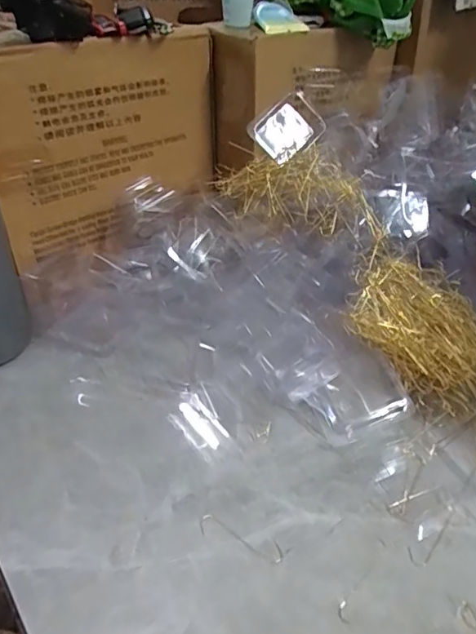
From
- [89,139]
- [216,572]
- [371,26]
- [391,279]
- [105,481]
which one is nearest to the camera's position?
[216,572]

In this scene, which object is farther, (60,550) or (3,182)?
(3,182)

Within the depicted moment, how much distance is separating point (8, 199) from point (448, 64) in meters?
0.65

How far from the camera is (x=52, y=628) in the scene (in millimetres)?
332

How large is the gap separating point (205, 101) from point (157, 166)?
99 millimetres

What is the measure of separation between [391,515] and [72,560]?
9.08 inches

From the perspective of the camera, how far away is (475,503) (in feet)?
1.31

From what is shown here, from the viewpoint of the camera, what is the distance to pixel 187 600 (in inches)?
13.48

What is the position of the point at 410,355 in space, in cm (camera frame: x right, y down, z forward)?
(15.8, 3.5, 46.4)

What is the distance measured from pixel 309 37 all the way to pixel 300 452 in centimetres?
48.0

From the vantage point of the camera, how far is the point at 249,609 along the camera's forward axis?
33.8 cm

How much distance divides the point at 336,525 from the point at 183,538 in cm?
11.2

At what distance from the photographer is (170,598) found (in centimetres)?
34.4

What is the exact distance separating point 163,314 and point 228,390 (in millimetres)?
128

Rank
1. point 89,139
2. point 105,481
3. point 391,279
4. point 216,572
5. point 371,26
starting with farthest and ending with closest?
1. point 371,26
2. point 89,139
3. point 391,279
4. point 105,481
5. point 216,572

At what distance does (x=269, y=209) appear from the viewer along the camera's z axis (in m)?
0.57

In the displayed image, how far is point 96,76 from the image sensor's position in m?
0.52

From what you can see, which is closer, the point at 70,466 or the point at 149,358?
the point at 70,466

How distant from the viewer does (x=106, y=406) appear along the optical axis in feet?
1.59

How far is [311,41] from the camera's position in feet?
1.96

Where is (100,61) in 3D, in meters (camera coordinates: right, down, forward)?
(-0.141, -0.262, 0.514)

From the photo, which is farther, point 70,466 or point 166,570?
point 70,466

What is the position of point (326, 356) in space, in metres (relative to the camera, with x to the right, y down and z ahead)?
(0.086, 0.038, 0.491)
